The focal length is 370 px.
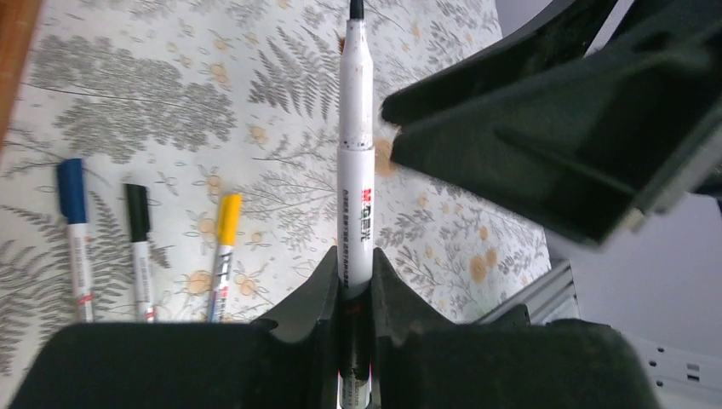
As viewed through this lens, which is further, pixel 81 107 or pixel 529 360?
pixel 81 107

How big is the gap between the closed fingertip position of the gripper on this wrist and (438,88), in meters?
0.086

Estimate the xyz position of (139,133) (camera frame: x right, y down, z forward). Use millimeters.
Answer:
(-162, -54, 264)

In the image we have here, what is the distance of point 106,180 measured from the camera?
0.247 m

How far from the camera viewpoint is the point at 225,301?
28.3 centimetres

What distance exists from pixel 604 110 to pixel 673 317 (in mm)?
693

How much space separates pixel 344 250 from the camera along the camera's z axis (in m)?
0.101

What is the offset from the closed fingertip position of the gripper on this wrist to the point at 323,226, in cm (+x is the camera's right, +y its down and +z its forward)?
(-3.6, -0.1, 20.7)

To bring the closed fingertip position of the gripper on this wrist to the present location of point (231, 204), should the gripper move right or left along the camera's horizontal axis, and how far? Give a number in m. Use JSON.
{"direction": "left", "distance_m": 0.102}

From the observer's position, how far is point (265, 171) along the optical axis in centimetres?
32.5

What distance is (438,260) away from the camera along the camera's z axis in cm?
46.3

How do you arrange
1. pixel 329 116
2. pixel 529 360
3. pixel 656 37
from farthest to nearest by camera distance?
pixel 329 116 → pixel 656 37 → pixel 529 360

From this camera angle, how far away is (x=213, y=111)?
301 mm

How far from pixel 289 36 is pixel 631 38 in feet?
1.029

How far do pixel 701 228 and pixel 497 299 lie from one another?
34.0cm

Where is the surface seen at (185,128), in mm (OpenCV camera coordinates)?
(-139, -62, 285)

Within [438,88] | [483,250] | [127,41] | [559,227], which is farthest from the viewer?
[483,250]

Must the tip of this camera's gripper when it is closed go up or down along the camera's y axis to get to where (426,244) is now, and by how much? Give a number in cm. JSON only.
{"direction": "down", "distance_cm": 2.6}

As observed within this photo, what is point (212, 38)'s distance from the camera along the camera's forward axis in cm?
30.9

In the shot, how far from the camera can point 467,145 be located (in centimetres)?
13.0

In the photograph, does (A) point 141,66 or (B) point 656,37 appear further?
(A) point 141,66

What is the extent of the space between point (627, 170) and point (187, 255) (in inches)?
10.74

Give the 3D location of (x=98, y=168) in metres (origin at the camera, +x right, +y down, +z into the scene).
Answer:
(-0.178, -0.026, 0.245)

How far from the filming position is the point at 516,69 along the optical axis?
0.165 metres

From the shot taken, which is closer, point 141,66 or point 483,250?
point 141,66

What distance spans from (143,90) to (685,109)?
312 millimetres

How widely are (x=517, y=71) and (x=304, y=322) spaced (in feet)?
0.488
